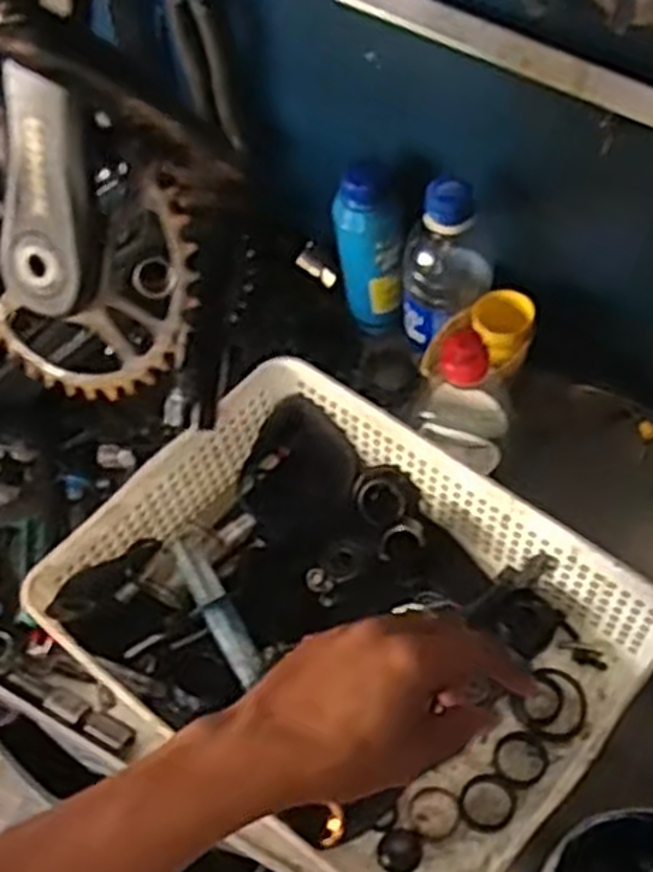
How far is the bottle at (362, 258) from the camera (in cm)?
68.2
